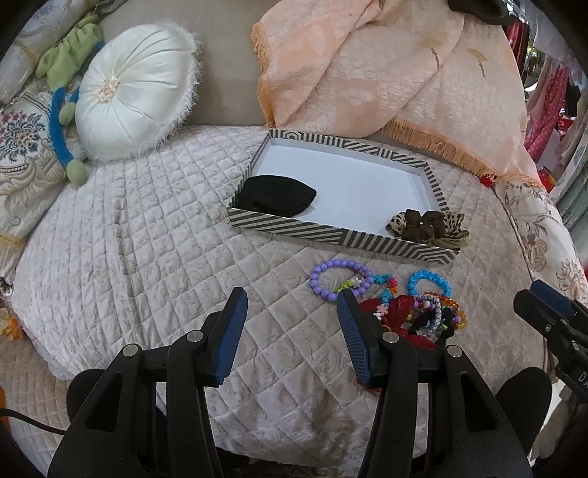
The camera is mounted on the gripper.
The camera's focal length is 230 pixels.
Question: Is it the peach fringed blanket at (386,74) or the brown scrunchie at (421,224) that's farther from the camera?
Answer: I think the peach fringed blanket.

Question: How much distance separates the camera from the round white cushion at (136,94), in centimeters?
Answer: I'd estimate 32.1 centimeters.

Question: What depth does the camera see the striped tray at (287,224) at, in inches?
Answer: Maybe 10.9 inches.

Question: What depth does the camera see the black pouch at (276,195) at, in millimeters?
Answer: Close to 291 millimeters.

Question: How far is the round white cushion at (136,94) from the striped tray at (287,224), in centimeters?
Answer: Looks like 43.8 centimeters.

